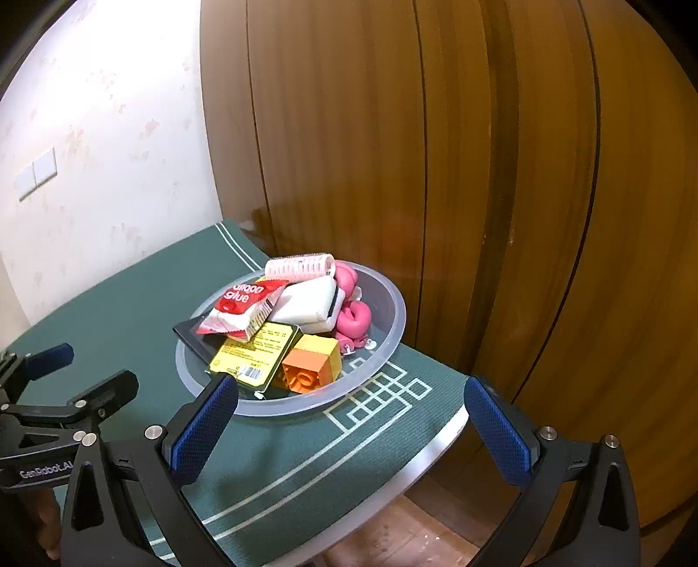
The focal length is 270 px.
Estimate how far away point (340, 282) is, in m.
0.232
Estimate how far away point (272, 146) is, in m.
0.329
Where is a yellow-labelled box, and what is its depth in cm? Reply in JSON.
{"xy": [258, 349], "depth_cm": 18.8}
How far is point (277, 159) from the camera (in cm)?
33.2
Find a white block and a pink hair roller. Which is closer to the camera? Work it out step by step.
White block: pixel (308, 303), depth ≈ 20.5 cm
Pink hair roller: pixel (301, 264), depth ≈ 22.6 cm
Comparison: 20.5 < 22.6
Answer: white block
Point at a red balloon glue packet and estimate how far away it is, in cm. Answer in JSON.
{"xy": [240, 305], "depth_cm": 19.3}
